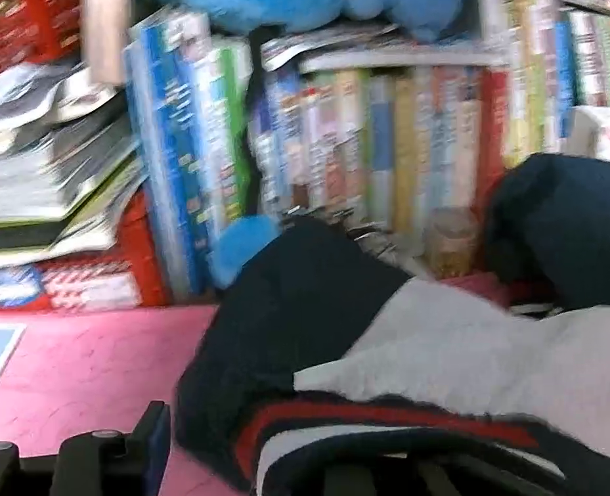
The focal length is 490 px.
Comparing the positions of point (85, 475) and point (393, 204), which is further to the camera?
point (393, 204)

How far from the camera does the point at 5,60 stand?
13.66 inches

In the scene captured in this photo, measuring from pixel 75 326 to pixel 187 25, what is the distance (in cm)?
31.0

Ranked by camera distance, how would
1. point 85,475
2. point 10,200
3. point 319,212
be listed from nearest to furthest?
point 85,475, point 10,200, point 319,212

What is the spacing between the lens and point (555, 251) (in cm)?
38.1

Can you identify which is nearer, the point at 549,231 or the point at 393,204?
the point at 549,231

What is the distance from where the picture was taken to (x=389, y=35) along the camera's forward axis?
1.347 ft

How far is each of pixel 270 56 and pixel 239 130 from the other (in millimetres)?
70

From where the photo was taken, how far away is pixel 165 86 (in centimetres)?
36.7

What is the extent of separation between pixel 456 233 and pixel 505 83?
0.527 feet

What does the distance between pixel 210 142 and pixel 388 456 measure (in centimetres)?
35.5

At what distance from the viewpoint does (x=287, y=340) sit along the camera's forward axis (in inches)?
13.80

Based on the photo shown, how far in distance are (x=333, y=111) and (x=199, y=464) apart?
0.317m

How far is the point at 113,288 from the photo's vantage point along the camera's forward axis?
0.449 meters

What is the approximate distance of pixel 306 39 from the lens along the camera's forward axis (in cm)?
38.3

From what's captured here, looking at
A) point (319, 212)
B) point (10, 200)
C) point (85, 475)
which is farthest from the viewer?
point (319, 212)

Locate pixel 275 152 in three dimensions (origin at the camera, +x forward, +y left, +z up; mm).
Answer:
(441, 25, 87)

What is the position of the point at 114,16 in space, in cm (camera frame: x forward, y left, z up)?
(32.7, 13.8, 18.3)

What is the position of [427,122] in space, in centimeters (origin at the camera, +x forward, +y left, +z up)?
(45.2, -11.9, 12.0)

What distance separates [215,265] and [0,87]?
0.774 ft

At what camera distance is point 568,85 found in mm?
457

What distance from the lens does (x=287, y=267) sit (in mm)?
382
